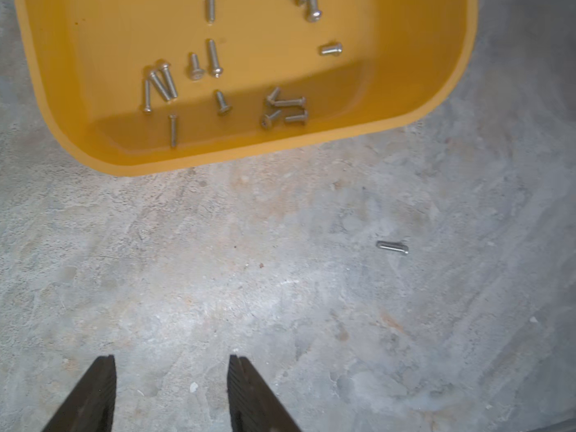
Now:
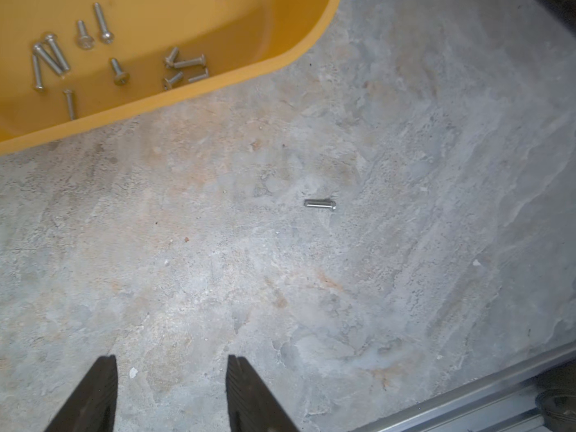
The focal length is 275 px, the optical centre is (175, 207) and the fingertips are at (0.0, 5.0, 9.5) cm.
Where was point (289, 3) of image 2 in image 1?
[391, 62]
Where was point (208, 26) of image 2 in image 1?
[310, 72]
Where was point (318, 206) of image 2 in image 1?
[390, 248]
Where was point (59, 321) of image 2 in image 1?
[131, 329]
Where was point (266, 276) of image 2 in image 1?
[332, 309]
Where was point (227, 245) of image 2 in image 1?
[299, 275]
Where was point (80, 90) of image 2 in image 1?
[184, 116]
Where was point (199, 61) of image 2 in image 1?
[299, 102]
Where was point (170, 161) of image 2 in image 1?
[256, 191]
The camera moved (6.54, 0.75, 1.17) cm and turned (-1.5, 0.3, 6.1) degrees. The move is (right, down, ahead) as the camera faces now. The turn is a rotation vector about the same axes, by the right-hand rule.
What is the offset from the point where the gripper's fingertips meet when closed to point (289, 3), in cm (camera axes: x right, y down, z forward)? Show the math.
Match in image 1: (391, 62)
Lens distortion: small
Corrected for the turn = (391, 62) rotated by (1.5, -0.3, -6.1) degrees = (375, 31)
Shift in x = 375 - 289 = 86 px
Pixels from centre = 375 - 175 = 200 px
Depth = (focal length * move right - pixels from centre * move ahead) / shift = (275 * 6.54 - 200 * 1.17) / 86 = (1798.5 - 234) / 86 = 1564.5 / 86 = 18.2 cm
Right of the camera: about 7.6 cm
Down from the camera: about -12.6 cm
Offset = (right, down, depth) - fingertips = (7.6, -12.6, 18.2) - (0.0, 5.0, 9.5) = (7.6, -17.6, 8.7) cm
Between the fingers? no
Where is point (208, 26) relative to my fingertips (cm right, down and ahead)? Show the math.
Match in image 1: (310, 72)
Lens distortion: small
Corrected for the turn = (310, 72) rotated by (1.5, -0.3, -6.1) degrees = (294, 50)
Shift in x = 294 - 208 = 86 px
Pixels from centre = 294 - 175 = 119 px
Depth = (focal length * move right - pixels from centre * move ahead) / shift = (275 * 6.54 - 119 * 1.17) / 86 = (1798.5 - 139.23) / 86 = 1659.27 / 86 = 19.3 cm
Right of the camera: about 2.3 cm
Down from the camera: about -11.9 cm
Offset = (right, down, depth) - fingertips = (2.3, -11.9, 19.3) - (0.0, 5.0, 9.5) = (2.3, -16.9, 9.8) cm
Between the fingers? no
